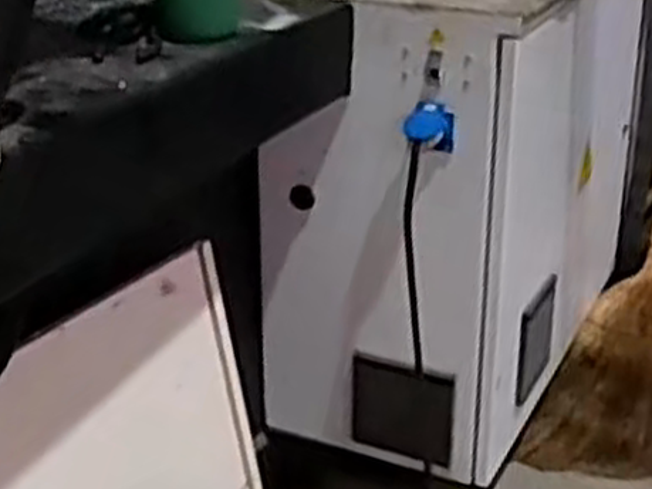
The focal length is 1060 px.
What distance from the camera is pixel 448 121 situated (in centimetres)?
125.5

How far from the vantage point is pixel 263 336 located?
148.8 cm

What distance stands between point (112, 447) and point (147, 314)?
0.145 meters

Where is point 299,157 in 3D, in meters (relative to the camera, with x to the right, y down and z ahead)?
(-0.035, -0.112, 1.348)

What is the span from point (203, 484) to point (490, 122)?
1.783 ft

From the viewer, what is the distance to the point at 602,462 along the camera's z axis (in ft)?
5.835

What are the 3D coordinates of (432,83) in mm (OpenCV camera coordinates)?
(125, -190, 1248)

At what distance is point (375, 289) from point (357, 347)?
0.300 ft

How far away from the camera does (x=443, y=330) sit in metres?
1.336

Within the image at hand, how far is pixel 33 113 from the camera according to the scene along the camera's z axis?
84.8cm

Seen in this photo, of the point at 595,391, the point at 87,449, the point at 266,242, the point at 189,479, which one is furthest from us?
the point at 595,391

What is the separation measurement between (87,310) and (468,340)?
19.95 inches

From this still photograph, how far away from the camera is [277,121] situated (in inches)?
49.24

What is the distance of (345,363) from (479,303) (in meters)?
0.226

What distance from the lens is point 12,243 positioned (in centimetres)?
79.7

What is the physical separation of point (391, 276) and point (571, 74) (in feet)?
1.276

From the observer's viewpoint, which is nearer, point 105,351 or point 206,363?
point 105,351

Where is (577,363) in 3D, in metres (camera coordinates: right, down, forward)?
(0.425, 0.201, 1.822)

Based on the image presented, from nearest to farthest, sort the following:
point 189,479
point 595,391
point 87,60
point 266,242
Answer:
point 87,60, point 189,479, point 266,242, point 595,391

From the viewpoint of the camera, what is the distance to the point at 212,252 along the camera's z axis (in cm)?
124.7

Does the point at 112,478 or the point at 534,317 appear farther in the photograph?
the point at 534,317

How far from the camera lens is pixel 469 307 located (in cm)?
132.8

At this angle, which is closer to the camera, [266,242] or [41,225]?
[41,225]
